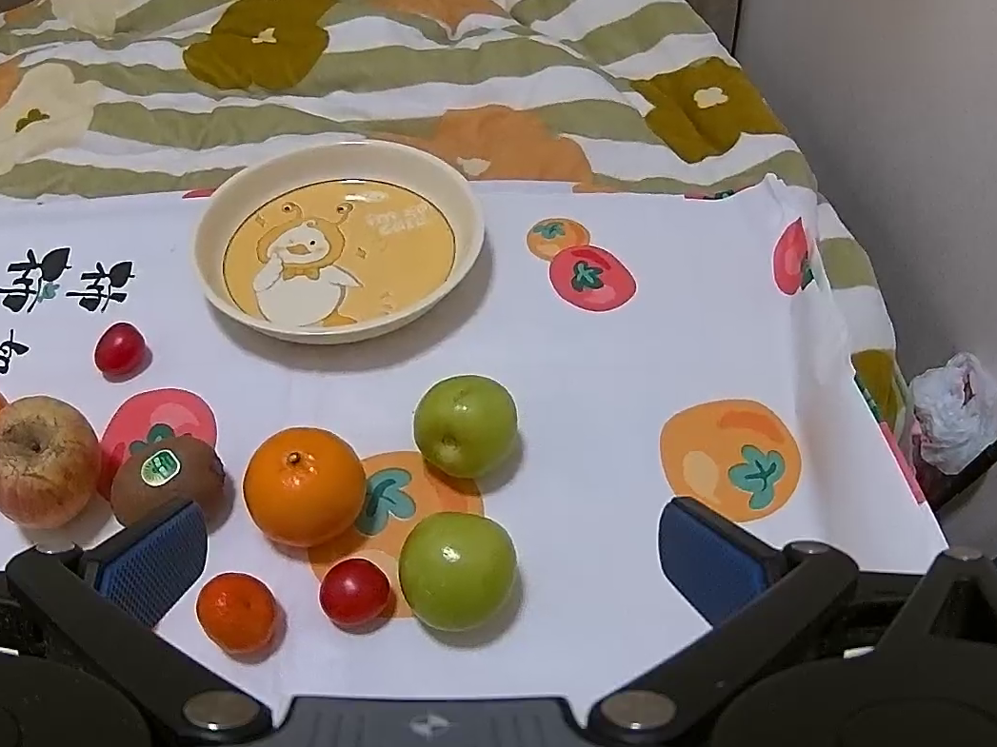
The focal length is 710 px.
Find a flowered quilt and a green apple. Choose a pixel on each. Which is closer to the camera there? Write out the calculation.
Flowered quilt: pixel (320, 35), depth ≈ 100.0 cm
Green apple: pixel (457, 571), depth ≈ 30.1 cm
Compare the depths: 30.1 < 100.0
Answer: green apple
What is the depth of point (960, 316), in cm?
74.6
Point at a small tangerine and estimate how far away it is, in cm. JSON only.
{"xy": [238, 610], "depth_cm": 30.1}
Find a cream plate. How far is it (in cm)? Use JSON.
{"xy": [225, 218], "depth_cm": 49.4}
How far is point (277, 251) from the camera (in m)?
0.490
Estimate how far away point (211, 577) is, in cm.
34.1
